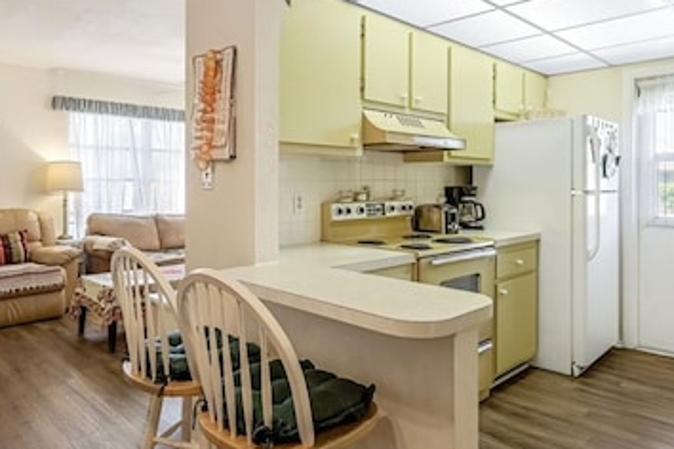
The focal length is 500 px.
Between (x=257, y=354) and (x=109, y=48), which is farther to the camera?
(x=109, y=48)

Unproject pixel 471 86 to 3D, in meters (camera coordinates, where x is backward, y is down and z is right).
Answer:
(-3.55, -0.99, 0.94)

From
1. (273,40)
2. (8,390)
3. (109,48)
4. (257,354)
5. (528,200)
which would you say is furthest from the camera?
(109,48)

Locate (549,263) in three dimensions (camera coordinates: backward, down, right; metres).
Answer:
(-3.55, 0.25, 1.43)

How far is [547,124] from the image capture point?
3529 millimetres

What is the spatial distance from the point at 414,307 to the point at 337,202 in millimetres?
1764

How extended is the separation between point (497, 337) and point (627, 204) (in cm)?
184

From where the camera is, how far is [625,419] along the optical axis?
2862 millimetres

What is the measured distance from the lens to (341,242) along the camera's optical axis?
9.81ft

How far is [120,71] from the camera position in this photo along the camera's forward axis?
5.39m

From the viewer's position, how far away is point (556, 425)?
108 inches

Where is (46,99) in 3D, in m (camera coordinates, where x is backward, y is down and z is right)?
(-5.22, -1.37, -3.16)

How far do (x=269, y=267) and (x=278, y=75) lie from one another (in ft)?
2.70

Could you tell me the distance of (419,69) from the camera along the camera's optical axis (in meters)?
3.11

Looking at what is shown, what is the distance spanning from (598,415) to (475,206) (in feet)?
5.10

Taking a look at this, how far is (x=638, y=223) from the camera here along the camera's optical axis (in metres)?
4.08

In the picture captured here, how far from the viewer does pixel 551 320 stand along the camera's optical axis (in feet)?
11.6

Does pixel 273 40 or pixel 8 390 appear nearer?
pixel 273 40

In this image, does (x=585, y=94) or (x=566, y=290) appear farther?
(x=585, y=94)

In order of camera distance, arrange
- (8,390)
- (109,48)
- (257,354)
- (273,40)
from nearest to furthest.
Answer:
(257,354)
(273,40)
(8,390)
(109,48)

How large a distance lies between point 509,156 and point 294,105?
6.57 feet

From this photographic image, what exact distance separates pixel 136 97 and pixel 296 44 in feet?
13.9

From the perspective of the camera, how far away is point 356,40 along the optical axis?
106 inches
